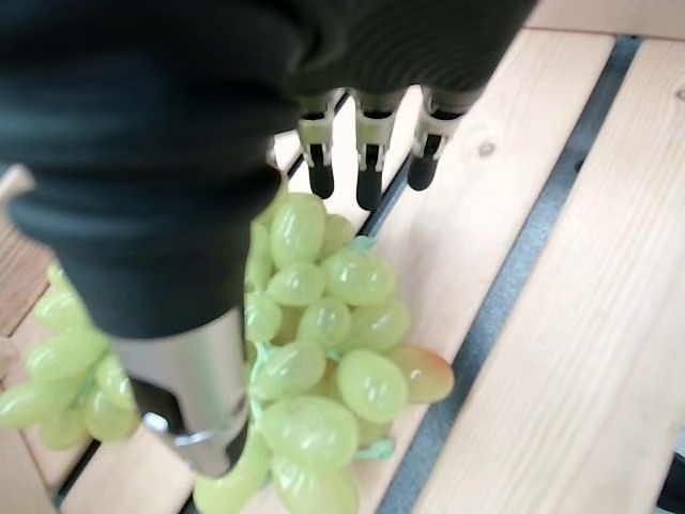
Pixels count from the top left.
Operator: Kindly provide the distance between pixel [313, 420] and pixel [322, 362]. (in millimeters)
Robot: 22 mm.
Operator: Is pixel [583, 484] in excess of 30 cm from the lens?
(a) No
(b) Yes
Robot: a
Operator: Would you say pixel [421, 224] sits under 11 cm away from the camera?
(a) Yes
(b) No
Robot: b
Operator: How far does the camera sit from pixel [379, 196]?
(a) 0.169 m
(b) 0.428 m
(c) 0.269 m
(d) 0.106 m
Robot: a
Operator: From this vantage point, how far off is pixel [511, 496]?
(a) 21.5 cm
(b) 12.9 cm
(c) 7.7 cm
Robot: b
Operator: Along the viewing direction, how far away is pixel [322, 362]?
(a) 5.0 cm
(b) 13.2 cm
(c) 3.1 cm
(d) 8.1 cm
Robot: b
